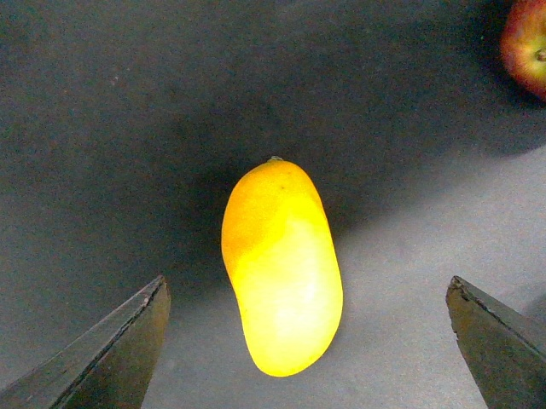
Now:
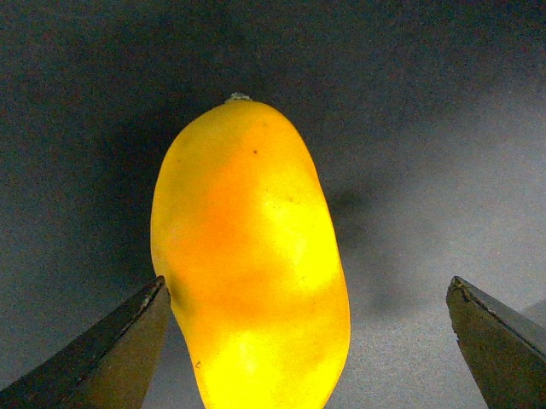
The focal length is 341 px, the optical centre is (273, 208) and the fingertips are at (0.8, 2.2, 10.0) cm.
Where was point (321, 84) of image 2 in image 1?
[331, 151]
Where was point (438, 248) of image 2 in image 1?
[408, 257]
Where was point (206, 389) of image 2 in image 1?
[248, 328]
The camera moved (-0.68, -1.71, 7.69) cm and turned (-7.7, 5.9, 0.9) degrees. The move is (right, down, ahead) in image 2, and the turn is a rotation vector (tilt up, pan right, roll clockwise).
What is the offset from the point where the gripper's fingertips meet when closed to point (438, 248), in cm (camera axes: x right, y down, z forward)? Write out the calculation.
In image 1: (408, 257)
Lens distortion: small
Corrected for the turn = (408, 257) rotated by (7.7, -5.9, -0.9) degrees = (368, 208)
Shift in x = 368 - 438 = -70 px
Pixels from centre = 368 - 273 = 95 px
Depth = (focal length · move right - pixels from centre · move ahead) / shift = (341 · (-0.68) - 95 · 7.69) / (-70) = (-231.88 - 730.55) / (-70) = -962.43 / (-70) = 13.7 cm
Right of the camera = (x - centre x) · depth / focal length = (438 - 273) · 13.7 / 341 = 6.6 cm
Down from the camera = (y - centre y) · depth / focal length = (248 - 208) · 13.7 / 341 = 1.6 cm
Offset = (right, down, depth) - fingertips = (6.6, 1.6, 13.7) - (0.8, 2.2, 10.0) = (5.8, -0.6, 3.7) cm
Between the fingers? no
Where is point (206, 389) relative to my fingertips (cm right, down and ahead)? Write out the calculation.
In image 1: (248, 328)
Lens distortion: small
Corrected for the turn = (248, 328) rotated by (7.7, -5.9, -0.9) degrees = (215, 280)
Shift in y = 280 - 389 = -109 px
Pixels from centre = 280 - 208 = 72 px
Depth = (focal length · move down - pixels from centre · move ahead) / shift = (341 · (-1.71) - 72 · 7.69) / (-109) = (-583.11 - 553.68) / (-109) = -1136.79 / (-109) = 10.4 cm
Right of the camera = (x - centre x) · depth / focal length = (206 - 273) · 10.4 / 341 = -2.0 cm
Down from the camera = (y - centre y) · depth / focal length = (389 - 208) · 10.4 / 341 = 5.5 cm
Offset = (right, down, depth) - fingertips = (-2.0, 5.5, 10.4) - (0.8, 2.2, 10.0) = (-2.8, 3.3, 0.4) cm
Between the fingers? no
